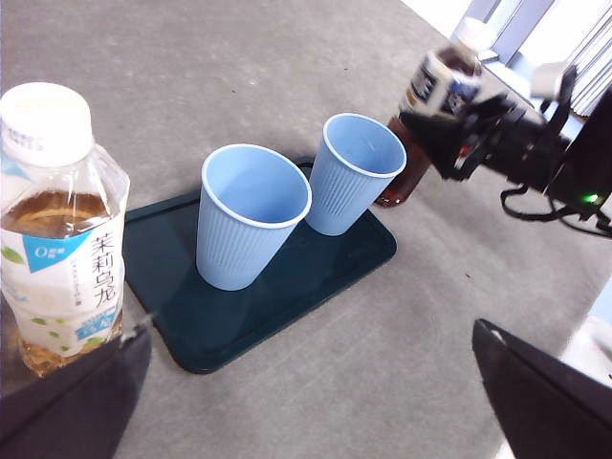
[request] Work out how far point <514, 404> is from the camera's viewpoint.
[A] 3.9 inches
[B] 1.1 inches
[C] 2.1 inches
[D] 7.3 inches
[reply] [A]
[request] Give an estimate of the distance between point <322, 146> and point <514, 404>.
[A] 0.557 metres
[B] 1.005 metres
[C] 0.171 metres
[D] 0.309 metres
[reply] [D]
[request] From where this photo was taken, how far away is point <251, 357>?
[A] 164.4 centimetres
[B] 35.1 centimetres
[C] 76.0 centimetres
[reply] [B]
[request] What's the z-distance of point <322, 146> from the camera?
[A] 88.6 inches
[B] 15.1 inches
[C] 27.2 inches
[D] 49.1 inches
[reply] [B]
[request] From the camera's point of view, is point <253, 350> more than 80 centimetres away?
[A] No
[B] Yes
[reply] [A]
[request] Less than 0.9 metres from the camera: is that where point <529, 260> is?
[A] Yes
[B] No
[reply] [A]
